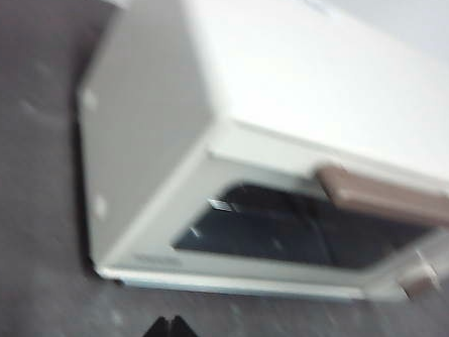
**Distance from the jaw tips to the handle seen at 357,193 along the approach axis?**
Along the gripper's pointing direction, the handle seen at 357,193 lies ahead of the fingertips by 152 mm.

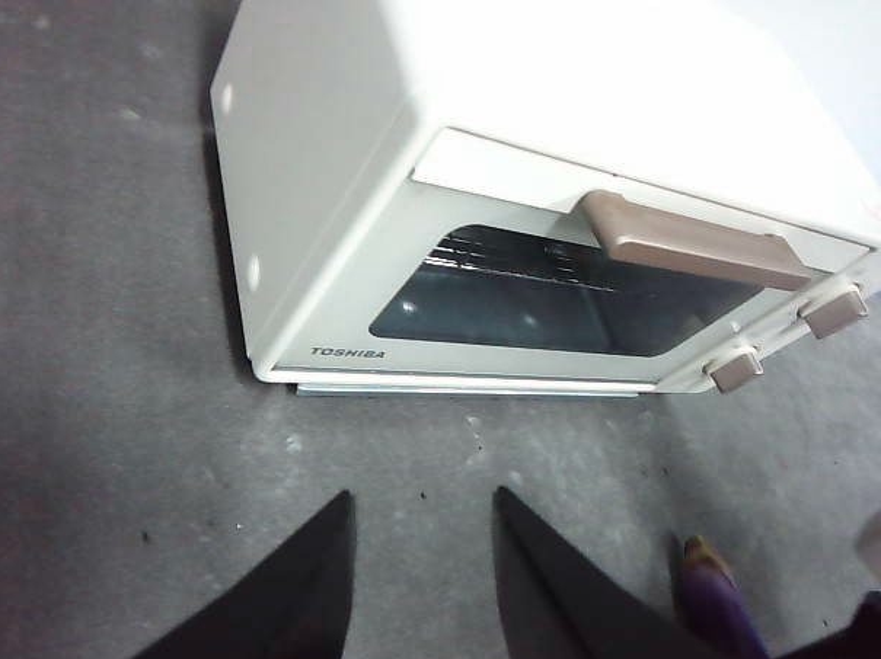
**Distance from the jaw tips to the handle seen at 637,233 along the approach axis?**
Along the gripper's pointing direction, the handle seen at 637,233 lies ahead of the fingertips by 144 mm.

